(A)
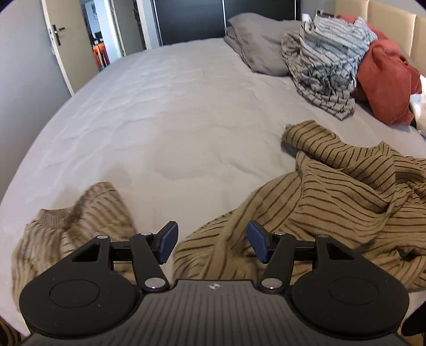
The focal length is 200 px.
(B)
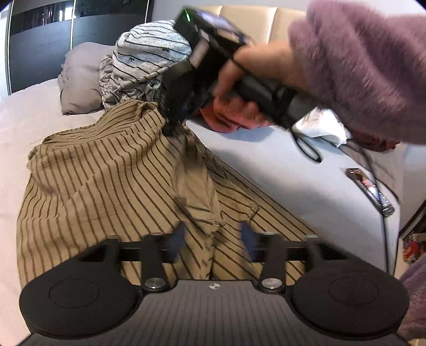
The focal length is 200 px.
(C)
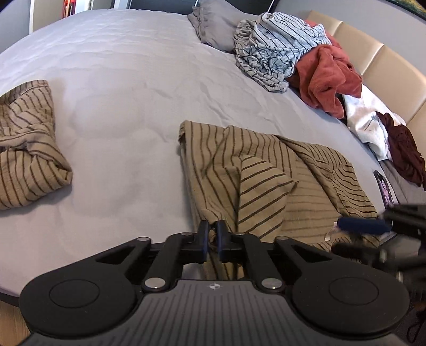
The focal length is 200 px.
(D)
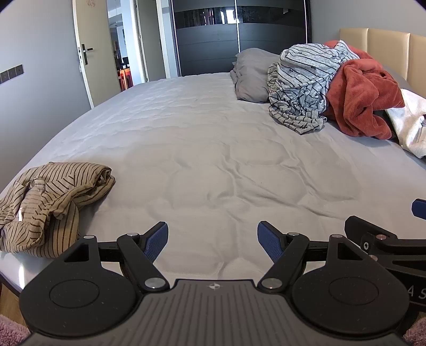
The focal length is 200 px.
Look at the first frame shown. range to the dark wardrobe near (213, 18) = 70.3 inches
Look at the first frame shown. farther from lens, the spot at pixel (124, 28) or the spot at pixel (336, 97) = the spot at pixel (124, 28)
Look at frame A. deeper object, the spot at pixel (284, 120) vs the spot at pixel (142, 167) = the spot at pixel (284, 120)
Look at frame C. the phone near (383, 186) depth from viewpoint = 17.9 inches
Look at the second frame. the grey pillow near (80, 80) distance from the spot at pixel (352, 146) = 36.1 inches
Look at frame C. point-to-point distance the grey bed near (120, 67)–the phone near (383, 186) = 31.5 inches
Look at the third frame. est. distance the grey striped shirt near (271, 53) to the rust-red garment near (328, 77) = 7.9 inches
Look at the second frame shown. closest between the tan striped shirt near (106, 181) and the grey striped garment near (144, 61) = the tan striped shirt
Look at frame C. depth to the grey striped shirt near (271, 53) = 21.6 inches
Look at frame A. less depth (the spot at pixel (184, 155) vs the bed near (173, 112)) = the spot at pixel (184, 155)
